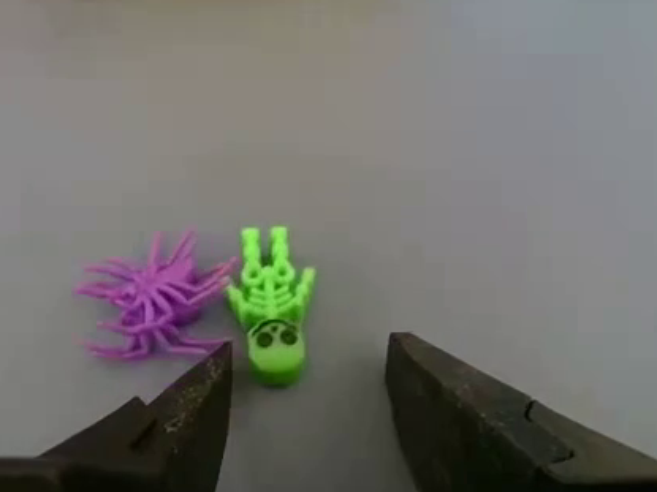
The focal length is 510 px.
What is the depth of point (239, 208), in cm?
13.1
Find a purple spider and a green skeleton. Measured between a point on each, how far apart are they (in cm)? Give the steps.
Purple spider: pixel (162, 293), depth ≈ 11.0 cm
Green skeleton: pixel (268, 302), depth ≈ 10.5 cm
Difference across the image ≈ 2.3 cm
Depth difference = 11.0 - 10.5 = 0.5 cm
Total distance = sqrt(difference across the image^2 + depth difference^2) = sqrt(2.3^2 + 0.5^2) = 2.4 cm
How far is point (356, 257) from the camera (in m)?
0.123
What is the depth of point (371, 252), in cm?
12.4
